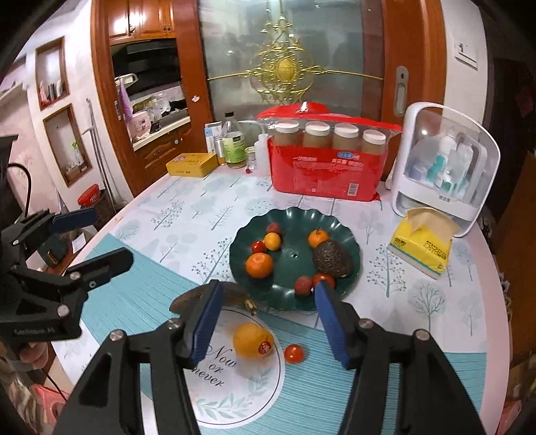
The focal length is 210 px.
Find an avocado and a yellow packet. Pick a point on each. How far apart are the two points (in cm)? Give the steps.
Avocado: at (332, 259), depth ≈ 31.3 cm
Yellow packet: at (421, 240), depth ≈ 31.4 cm
Difference in the image plane ≈ 19.5 cm
Depth difference = 31.4 - 31.3 = 0.1 cm
Straight-line distance = √(difference in the image plane² + depth difference²) = √(19.5² + 0.1²) = 19.5 cm
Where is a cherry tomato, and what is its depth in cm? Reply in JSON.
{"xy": [294, 355], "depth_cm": 23.5}
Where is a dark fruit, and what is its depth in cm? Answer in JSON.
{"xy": [304, 283], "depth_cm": 30.8}
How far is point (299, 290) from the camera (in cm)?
30.7
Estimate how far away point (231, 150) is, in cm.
62.7
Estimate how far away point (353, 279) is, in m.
0.309
